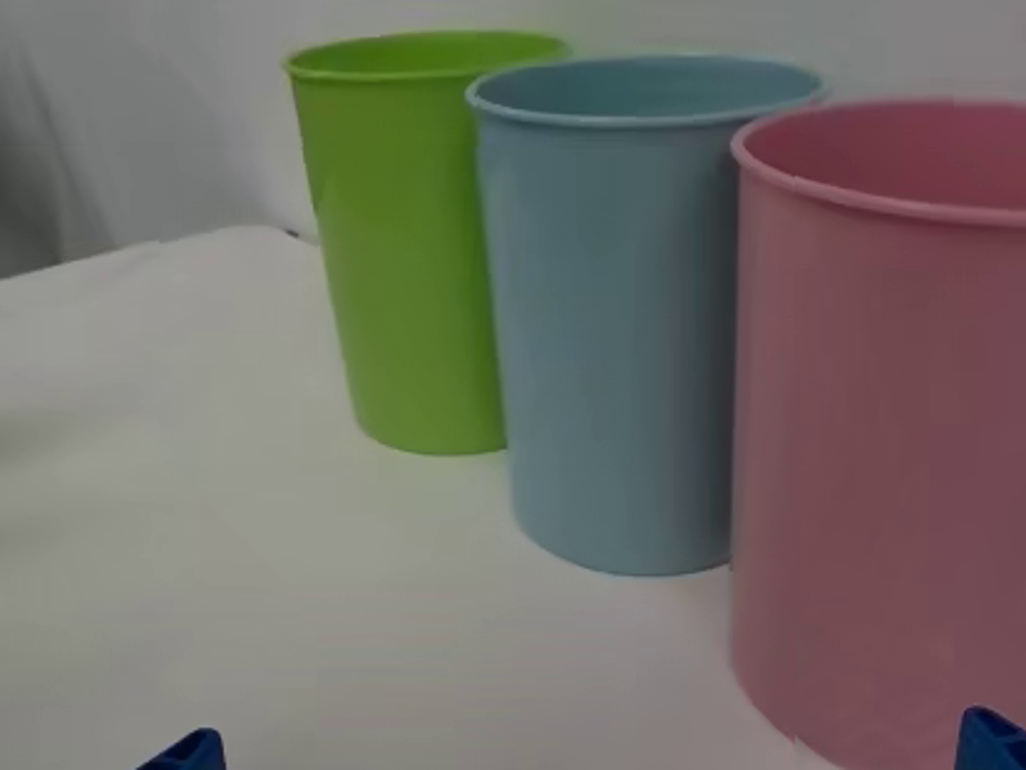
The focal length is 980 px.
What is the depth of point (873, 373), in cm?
29.7
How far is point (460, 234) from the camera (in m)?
0.524
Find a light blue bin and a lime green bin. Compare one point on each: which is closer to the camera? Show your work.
Light blue bin: pixel (609, 229), depth ≈ 39.6 cm
Lime green bin: pixel (391, 152), depth ≈ 50.1 cm
Comparison: 39.6 < 50.1
Answer: light blue bin
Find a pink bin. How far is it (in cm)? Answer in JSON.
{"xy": [950, 378], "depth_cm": 28.6}
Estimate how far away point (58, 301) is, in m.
0.850
